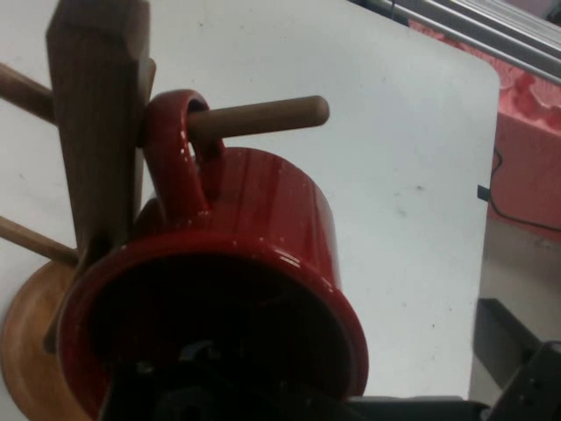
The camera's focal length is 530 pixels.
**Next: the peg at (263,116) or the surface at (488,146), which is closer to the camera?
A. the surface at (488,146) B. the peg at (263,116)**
B. the peg at (263,116)

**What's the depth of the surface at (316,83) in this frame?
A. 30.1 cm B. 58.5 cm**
B. 58.5 cm

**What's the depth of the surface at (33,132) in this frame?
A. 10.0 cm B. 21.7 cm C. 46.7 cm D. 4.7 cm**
C. 46.7 cm

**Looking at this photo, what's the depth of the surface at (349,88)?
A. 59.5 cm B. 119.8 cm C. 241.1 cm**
A. 59.5 cm

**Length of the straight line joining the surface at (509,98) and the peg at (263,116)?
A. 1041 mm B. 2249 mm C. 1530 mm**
A. 1041 mm

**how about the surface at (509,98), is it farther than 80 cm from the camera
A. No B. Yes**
B. Yes

